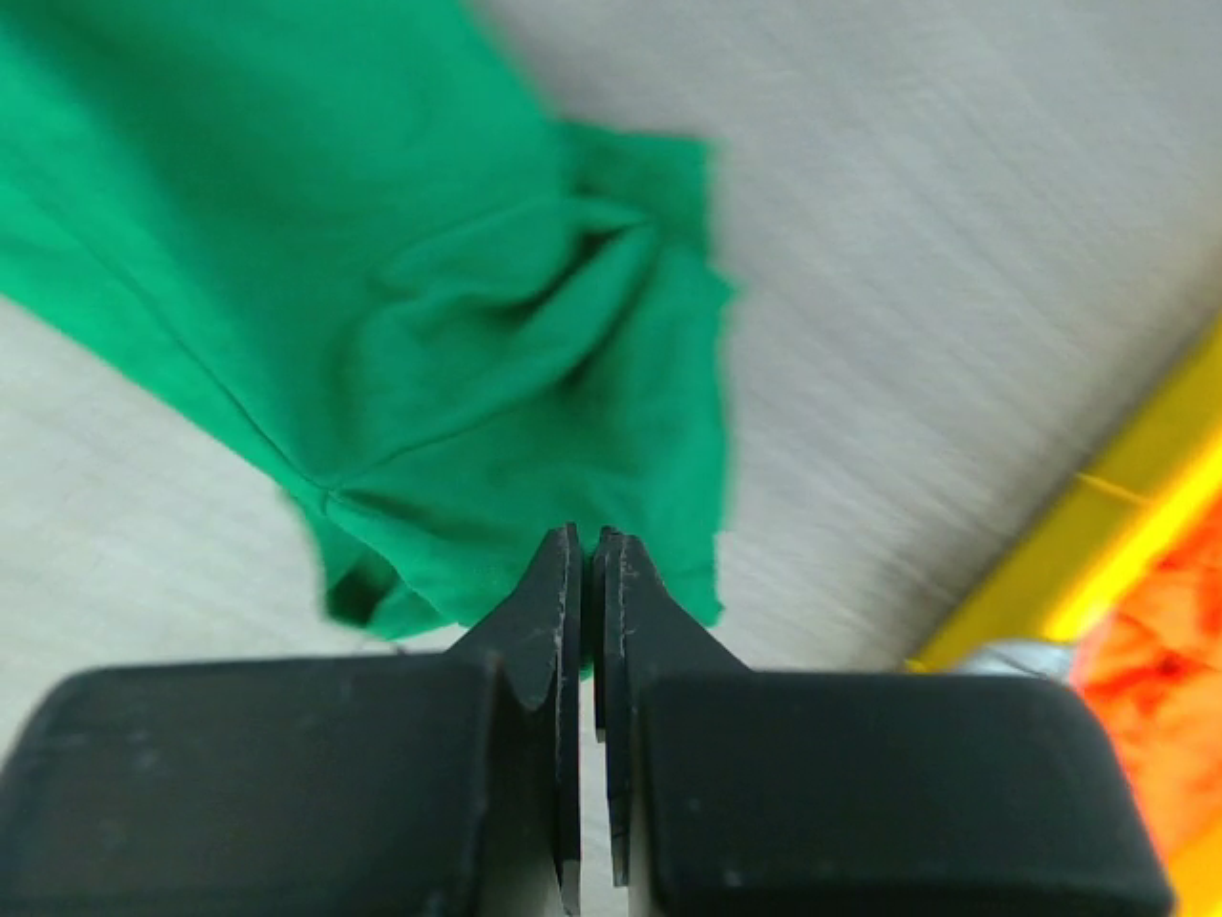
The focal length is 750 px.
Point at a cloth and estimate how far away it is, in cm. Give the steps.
Location: (434, 297)
Edges: (44, 318), (720, 318)
Apparent size = 720 - 44 = 676 px
Actual size ≈ 25.1 cm
Distance = focal length * actual size / apparent size = 750 * 25.1 / 676 = 27.8 cm
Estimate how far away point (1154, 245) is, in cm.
34.2
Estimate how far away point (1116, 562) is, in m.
0.318
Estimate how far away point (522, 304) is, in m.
0.292
